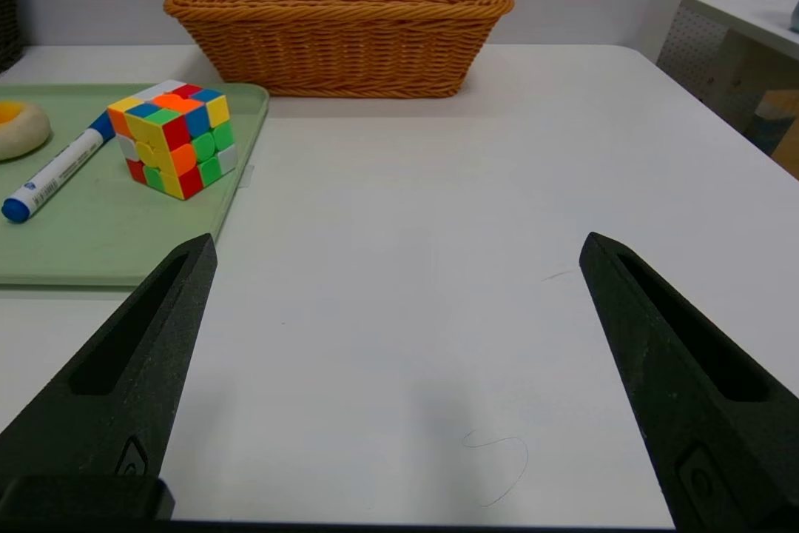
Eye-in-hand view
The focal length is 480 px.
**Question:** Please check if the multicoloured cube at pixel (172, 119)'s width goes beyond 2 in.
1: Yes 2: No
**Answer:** 1: Yes

